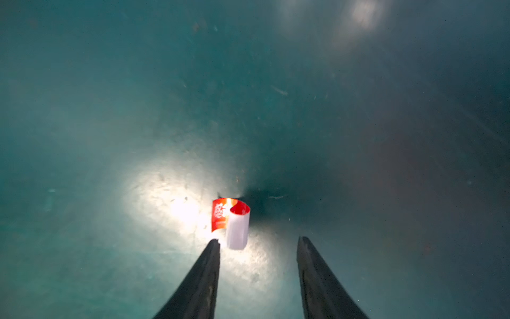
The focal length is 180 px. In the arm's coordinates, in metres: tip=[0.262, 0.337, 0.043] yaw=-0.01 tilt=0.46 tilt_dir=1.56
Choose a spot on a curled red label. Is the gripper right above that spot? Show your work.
Curled red label: pixel (230, 221)
Going straight down, the gripper lands at: (256, 225)
Error right in the image ~ -0.016 m
Error up in the image ~ 0.008 m
Image right, in the arm's axes = (cos(yaw), sin(yaw)) = (cos(-0.01), sin(-0.01)) = (1.000, -0.010)
Image up, in the arm's axes = (-sin(yaw), cos(yaw)) = (0.010, 1.000)
Move = error right * image right + error up * image up = -0.016 * (1.000, -0.010) + 0.008 * (0.010, 1.000) = (-0.016, 0.008) m
Goal = tip + move = (0.262, 0.337) + (-0.016, 0.008) = (0.246, 0.345) m
Length of the move = sqrt((-0.016)**2 + 0.008**2) = 0.018 m
Lined up (within 0.02 m)? 0.018 < 0.02, so yes
